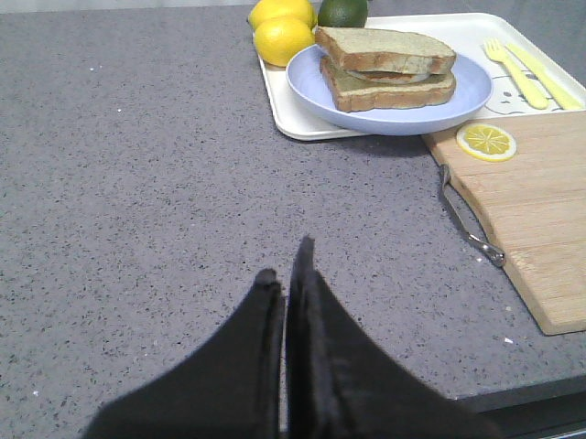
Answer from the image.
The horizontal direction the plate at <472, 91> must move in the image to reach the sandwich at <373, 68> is left.
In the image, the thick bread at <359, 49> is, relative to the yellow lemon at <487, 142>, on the left.
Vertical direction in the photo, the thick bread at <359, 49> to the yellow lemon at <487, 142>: down.
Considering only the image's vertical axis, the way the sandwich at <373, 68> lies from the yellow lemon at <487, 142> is up.
